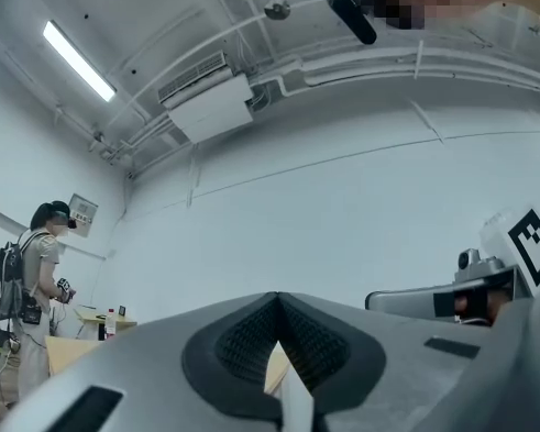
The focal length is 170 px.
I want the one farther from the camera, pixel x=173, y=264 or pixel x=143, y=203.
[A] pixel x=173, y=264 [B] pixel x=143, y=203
B
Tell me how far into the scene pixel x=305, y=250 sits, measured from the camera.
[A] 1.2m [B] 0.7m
A
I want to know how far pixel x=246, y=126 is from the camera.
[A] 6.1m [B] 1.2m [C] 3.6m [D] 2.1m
D
